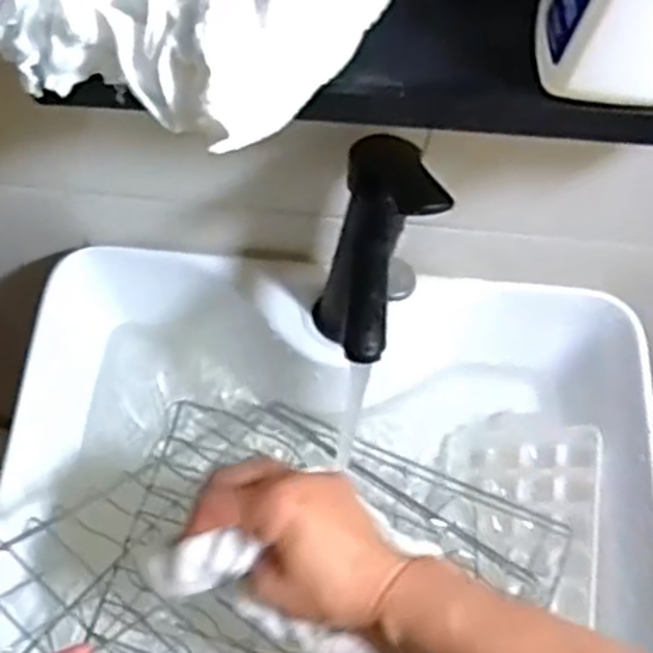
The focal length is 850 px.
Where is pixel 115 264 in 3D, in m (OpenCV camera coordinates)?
(-0.189, -0.054, 0.737)

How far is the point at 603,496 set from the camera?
0.656 metres

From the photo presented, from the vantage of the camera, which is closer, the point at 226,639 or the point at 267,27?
the point at 267,27

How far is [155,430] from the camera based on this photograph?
28.09 inches

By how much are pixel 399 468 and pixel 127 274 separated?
0.287 metres

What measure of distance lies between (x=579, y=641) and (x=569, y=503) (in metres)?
0.272

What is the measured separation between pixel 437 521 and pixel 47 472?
0.301 m

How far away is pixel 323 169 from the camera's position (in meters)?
0.631

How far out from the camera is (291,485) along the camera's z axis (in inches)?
18.61

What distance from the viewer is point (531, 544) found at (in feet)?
2.181

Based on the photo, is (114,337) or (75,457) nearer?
(75,457)

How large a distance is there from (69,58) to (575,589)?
0.501m

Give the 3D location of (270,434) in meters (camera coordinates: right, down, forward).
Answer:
(-0.049, 0.090, 0.700)

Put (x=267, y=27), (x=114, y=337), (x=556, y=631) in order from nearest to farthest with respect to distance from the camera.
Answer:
1. (x=267, y=27)
2. (x=556, y=631)
3. (x=114, y=337)

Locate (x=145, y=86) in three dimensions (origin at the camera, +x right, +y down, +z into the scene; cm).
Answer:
(-7.9, -10.2, 36.2)

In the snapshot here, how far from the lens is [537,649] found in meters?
0.417

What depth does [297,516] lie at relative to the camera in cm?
45.9

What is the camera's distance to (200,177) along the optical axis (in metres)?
0.646

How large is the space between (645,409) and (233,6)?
45.5cm

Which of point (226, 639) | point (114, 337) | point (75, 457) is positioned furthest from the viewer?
point (114, 337)

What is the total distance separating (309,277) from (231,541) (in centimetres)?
26.5

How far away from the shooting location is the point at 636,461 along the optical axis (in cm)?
65.7

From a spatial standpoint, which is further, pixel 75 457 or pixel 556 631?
pixel 75 457
